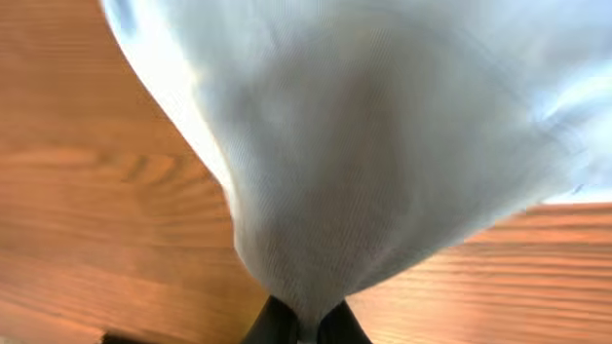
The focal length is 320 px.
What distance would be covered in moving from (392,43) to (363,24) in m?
0.016

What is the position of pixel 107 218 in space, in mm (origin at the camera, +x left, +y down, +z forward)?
(168, 40, 268)

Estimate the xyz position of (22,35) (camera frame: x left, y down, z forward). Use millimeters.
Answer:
(200, -96, 224)

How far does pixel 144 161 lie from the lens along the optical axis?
235 mm

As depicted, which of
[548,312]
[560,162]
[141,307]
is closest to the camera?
[560,162]

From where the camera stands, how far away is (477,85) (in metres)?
0.139

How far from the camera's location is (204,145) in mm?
196

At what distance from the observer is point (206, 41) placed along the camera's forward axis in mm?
174

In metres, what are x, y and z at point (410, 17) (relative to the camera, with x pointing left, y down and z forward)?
(-0.046, -0.068, 0.139)

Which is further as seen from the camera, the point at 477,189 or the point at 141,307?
the point at 141,307

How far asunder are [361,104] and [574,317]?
188 millimetres

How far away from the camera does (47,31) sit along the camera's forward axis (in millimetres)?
218

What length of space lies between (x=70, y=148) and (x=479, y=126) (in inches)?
11.31

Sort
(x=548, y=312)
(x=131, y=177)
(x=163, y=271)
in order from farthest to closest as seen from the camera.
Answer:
1. (x=163, y=271)
2. (x=131, y=177)
3. (x=548, y=312)

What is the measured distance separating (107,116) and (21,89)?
78 mm

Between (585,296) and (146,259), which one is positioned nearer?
(585,296)

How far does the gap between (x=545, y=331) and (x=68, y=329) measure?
44.8cm

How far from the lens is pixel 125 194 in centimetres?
25.3

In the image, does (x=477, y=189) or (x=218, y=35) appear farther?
(x=218, y=35)

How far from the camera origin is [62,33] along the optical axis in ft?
0.706

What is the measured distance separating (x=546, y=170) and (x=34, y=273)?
446 millimetres

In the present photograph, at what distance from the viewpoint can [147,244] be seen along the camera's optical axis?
0.266 meters

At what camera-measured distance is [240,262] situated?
24.6 cm
